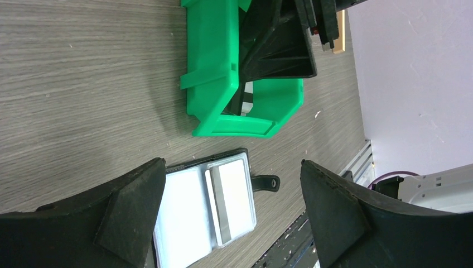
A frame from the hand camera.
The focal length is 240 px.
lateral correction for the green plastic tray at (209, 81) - left
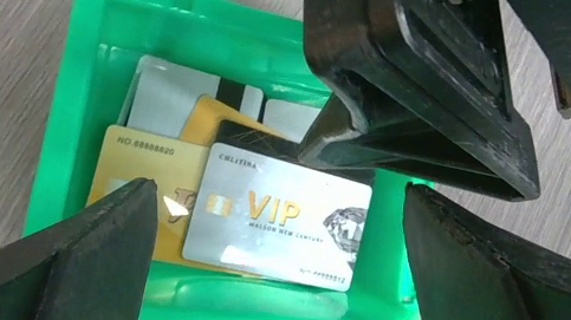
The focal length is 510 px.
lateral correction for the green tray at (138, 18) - left
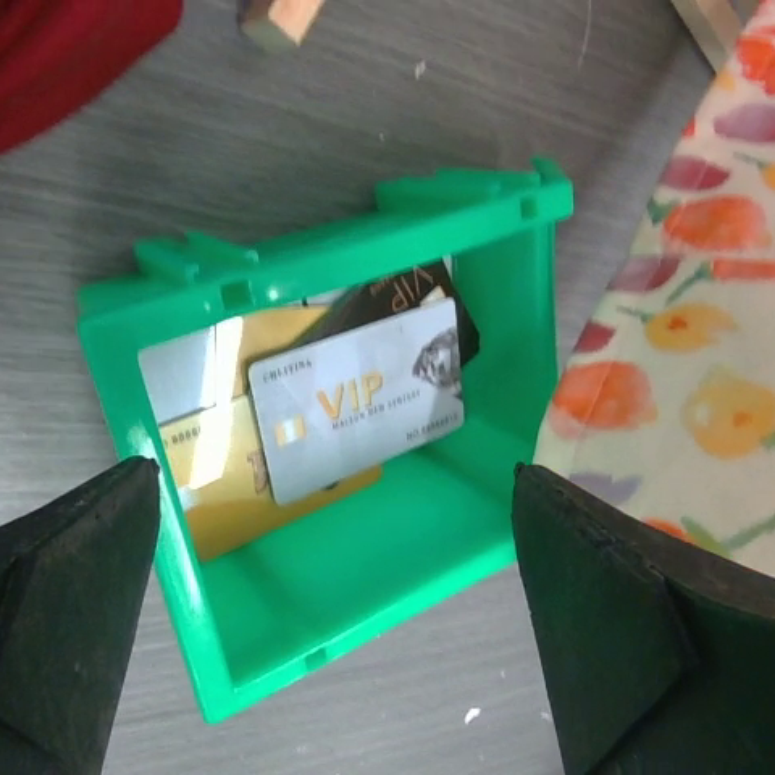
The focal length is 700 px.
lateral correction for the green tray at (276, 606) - left
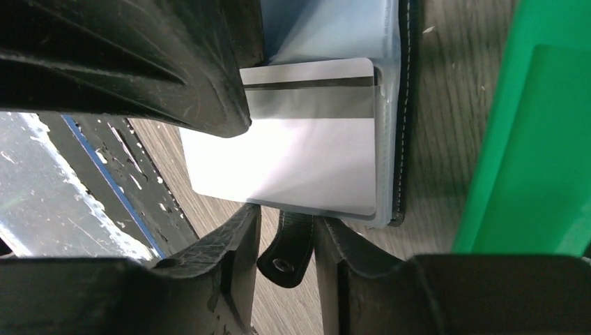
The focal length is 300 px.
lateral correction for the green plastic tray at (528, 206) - right
